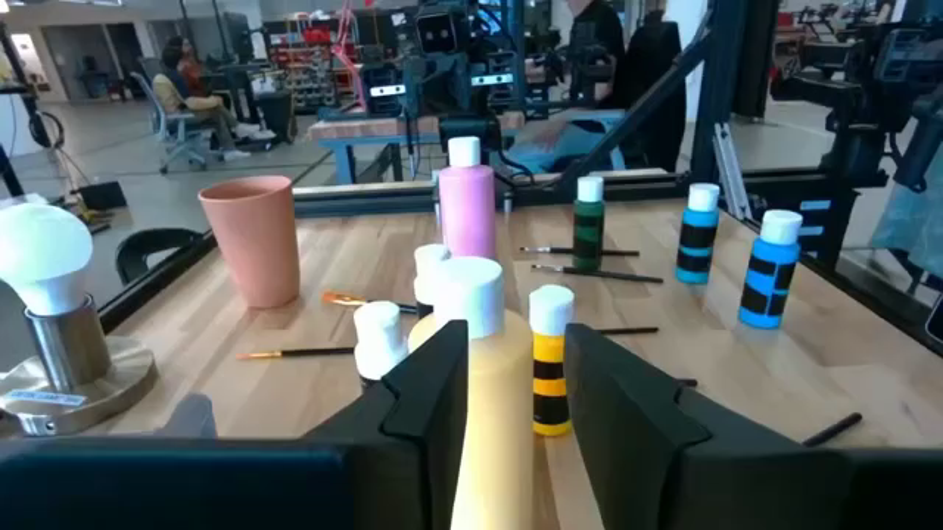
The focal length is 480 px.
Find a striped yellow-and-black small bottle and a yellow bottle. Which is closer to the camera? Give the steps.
Striped yellow-and-black small bottle: pixel (550, 361), depth ≈ 28.8 cm
Yellow bottle: pixel (495, 427), depth ≈ 17.7 cm
Compare the depths: 17.7 < 28.8
Closer to the camera: yellow bottle
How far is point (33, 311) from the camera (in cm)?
33.1
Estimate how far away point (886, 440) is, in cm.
29.5
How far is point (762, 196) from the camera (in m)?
0.734
